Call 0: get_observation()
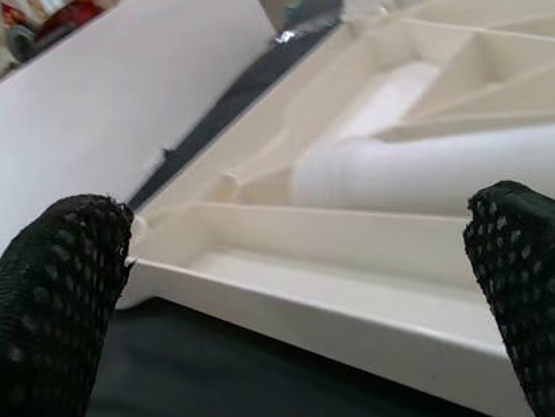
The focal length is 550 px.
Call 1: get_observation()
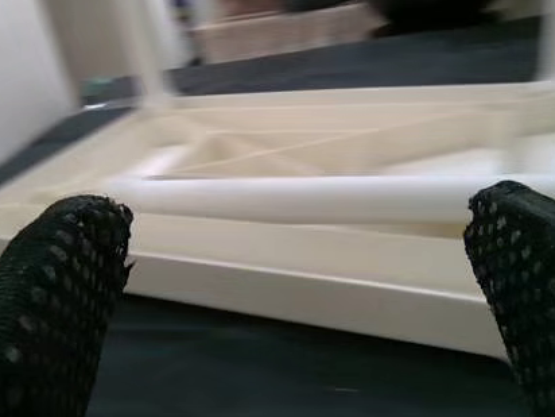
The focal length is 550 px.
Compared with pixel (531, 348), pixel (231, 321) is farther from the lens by 18.3 centimetres.
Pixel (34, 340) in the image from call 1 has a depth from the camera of 6.4 centimetres.
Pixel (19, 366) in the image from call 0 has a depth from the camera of 5.9 centimetres.
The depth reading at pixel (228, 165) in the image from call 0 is 35.2 centimetres.
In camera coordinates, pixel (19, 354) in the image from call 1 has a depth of 6.1 centimetres.
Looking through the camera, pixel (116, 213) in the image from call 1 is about 9.5 centimetres away.
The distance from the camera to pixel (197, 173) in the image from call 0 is 34.3 centimetres.
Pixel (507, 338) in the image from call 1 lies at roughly 8.8 centimetres from the camera.
